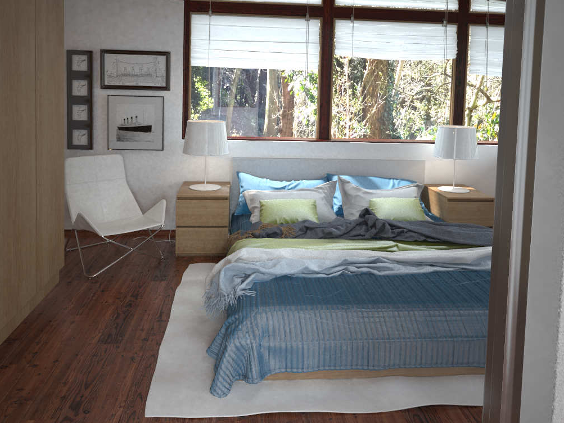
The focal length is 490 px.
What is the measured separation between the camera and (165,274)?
150 inches

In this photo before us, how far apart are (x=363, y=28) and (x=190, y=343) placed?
327 cm

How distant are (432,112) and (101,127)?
3208 millimetres

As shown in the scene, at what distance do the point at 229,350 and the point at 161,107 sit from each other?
268 centimetres

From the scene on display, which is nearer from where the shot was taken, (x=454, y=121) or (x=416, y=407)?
(x=416, y=407)

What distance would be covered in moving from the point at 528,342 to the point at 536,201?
0.19 meters

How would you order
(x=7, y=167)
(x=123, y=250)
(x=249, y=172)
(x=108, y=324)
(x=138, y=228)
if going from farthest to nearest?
(x=249, y=172)
(x=123, y=250)
(x=138, y=228)
(x=108, y=324)
(x=7, y=167)

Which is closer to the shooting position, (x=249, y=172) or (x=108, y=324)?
(x=108, y=324)

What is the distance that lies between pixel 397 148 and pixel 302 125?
96cm

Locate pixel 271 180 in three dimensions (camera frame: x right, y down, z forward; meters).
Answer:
(-0.10, -0.30, 4.68)

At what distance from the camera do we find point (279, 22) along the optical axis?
4459mm

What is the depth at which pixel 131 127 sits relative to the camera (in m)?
4.44

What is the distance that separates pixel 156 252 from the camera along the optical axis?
425 cm

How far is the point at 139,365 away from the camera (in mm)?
2631

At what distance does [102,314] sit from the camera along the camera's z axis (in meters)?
3.14

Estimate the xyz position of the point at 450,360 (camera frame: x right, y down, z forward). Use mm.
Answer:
(819, 708, 2553)

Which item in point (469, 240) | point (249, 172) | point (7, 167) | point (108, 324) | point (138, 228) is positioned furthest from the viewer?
point (249, 172)

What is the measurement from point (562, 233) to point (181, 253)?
146 inches

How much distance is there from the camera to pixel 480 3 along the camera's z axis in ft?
15.0

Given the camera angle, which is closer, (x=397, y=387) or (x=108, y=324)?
(x=397, y=387)

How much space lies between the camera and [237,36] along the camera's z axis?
175 inches

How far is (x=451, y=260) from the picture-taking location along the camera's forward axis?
3162mm

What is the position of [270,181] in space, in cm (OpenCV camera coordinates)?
(-10, -27, 446)
